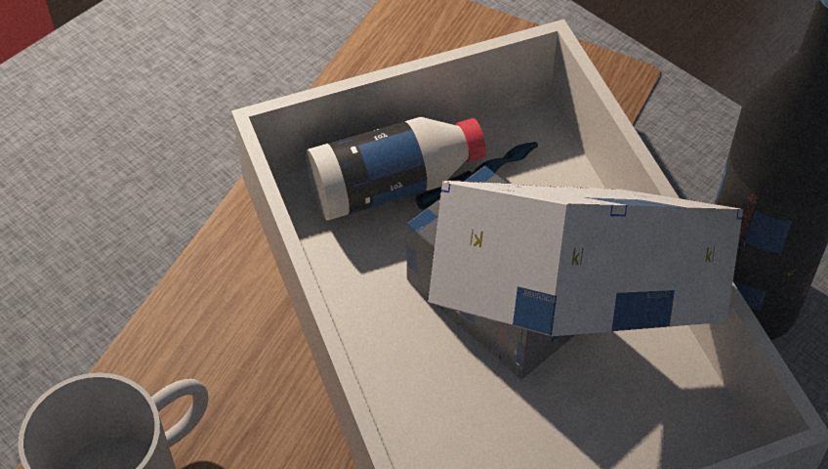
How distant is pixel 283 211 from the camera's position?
894mm

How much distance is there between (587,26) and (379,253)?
291mm

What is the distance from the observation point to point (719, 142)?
1030 mm

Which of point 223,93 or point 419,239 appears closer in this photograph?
point 419,239

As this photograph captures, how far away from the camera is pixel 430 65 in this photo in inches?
38.39

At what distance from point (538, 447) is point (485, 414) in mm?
41

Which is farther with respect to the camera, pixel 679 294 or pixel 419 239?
pixel 419 239

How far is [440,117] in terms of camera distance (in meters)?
1.02

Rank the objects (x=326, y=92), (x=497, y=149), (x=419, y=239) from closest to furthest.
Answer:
1. (x=419, y=239)
2. (x=326, y=92)
3. (x=497, y=149)

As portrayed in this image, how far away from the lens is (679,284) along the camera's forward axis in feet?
2.54

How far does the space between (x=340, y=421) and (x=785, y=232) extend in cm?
30.8

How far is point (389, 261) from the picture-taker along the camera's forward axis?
95.7 centimetres

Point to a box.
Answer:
(582,257)

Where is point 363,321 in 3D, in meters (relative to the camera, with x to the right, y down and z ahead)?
(-0.035, 0.061, 0.926)

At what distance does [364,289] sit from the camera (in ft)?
3.09

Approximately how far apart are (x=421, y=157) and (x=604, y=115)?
13.5 centimetres

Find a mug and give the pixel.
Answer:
[105,424]

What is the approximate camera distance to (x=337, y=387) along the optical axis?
0.83m

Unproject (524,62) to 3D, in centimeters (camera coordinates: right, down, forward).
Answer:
(8.4, -13.1, 101.0)
